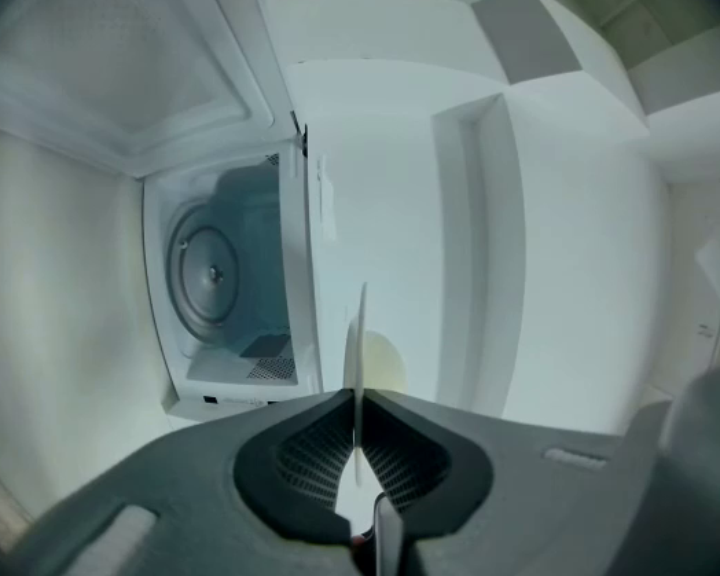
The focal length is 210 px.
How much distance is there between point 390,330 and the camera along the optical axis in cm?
60.4

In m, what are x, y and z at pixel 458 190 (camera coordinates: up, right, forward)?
(0.296, 0.296, 0.558)

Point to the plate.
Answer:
(360,333)

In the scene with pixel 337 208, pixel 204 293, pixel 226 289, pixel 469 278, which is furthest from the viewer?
pixel 469 278

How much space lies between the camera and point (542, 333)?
0.468m

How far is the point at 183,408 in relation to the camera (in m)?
0.225

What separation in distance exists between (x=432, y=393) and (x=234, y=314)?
65.6 centimetres

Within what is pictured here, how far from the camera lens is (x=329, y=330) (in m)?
0.587

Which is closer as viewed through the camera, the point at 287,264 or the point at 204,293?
the point at 287,264

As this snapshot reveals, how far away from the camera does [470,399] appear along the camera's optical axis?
0.669 metres

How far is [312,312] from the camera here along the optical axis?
0.755 ft

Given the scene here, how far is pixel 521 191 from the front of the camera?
1.347 ft

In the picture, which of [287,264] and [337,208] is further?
[337,208]

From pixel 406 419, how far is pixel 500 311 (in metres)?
0.616

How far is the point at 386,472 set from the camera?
0.077m

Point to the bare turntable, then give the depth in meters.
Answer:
(210, 271), 0.324 meters

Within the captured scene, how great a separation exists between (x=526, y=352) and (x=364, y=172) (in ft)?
2.232

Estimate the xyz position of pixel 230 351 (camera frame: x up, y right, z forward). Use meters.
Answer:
(-0.113, -0.232, 0.327)

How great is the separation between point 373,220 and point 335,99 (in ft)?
1.158
